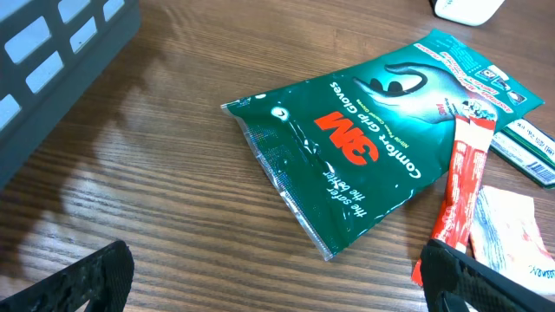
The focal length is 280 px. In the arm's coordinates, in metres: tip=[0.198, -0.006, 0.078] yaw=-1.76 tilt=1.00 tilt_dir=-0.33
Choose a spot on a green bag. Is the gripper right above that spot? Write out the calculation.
Green bag: at (349, 139)
Going straight down, the gripper lands at: (244, 284)
Gap right in the image ~ 0.075 m
Gap up in the image ~ 0.108 m
Image right, in the arm's axes = (cos(yaw), sin(yaw)) = (cos(-1.76), sin(-1.76)) = (-0.188, -0.982)
Image up, in the arm's axes = (-sin(yaw), cos(yaw)) = (0.982, -0.188)
Move = gap right * image right + gap up * image up = 0.075 * (-0.188, -0.982) + 0.108 * (0.982, -0.188) = (0.092, -0.094) m
Goal = tip + move = (0.198, -0.006) + (0.092, -0.094) = (0.290, -0.100) m
Length of the move = sqrt(0.092**2 + (-0.094)**2) = 0.132 m
Lined up (within 0.02 m)? 0.132 >= 0.02, so no
